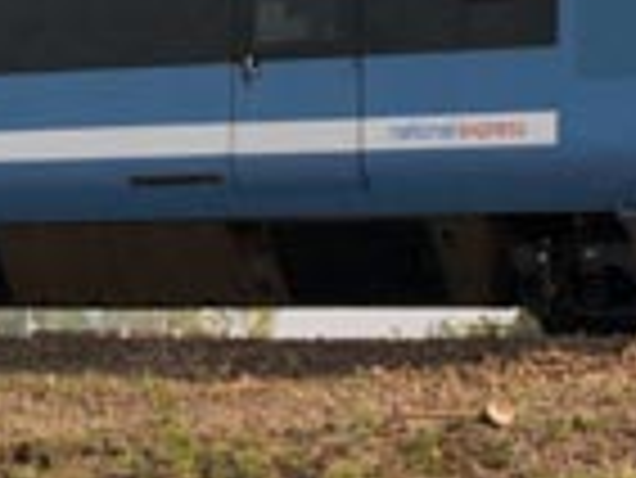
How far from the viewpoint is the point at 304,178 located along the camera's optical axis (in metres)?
23.2

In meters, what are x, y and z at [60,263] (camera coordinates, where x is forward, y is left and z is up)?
(24.75, 1.77, -0.17)

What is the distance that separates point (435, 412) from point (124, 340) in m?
5.93

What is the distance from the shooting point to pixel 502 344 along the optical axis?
69.1 feet

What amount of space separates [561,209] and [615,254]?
2.05ft

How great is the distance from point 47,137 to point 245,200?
1609 millimetres

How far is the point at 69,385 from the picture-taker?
63.2 feet

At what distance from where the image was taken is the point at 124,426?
56.5 ft

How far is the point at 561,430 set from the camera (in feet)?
54.4

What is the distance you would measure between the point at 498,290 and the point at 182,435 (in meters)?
6.78

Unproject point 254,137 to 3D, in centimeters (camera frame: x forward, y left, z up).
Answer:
(2340, 41, 66)

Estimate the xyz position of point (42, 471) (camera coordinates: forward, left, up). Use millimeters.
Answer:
(16476, 1261, -1071)

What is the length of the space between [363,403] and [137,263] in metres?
6.81

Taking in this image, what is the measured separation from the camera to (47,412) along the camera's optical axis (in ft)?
59.3

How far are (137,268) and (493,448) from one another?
333 inches

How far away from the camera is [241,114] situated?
23.5m

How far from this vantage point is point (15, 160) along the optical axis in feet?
80.0

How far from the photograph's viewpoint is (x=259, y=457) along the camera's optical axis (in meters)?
16.3
